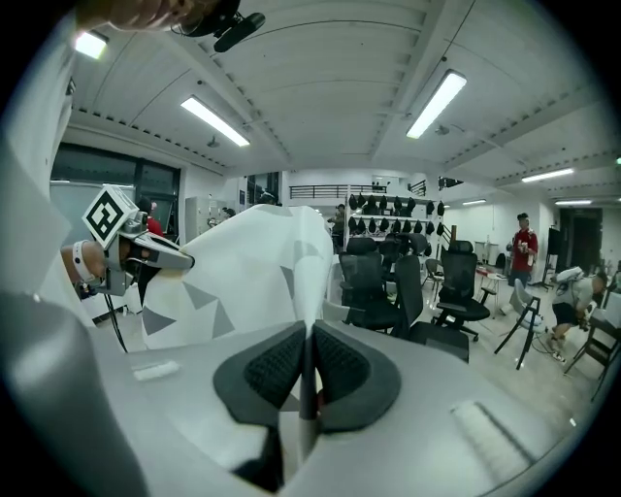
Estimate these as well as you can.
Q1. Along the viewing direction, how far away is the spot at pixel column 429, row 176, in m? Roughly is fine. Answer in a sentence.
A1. From where the picture was taken, the spot at pixel column 429, row 176 is about 2.7 m away.

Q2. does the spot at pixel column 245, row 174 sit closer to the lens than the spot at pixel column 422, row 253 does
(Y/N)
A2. N

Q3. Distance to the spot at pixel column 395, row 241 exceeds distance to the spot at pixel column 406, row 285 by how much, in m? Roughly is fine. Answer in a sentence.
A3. Along the optical axis, the spot at pixel column 395, row 241 is offset behind the spot at pixel column 406, row 285 by 1.4 m.

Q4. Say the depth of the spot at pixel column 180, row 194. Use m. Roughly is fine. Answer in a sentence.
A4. Looking through the camera, the spot at pixel column 180, row 194 is about 2.4 m away.

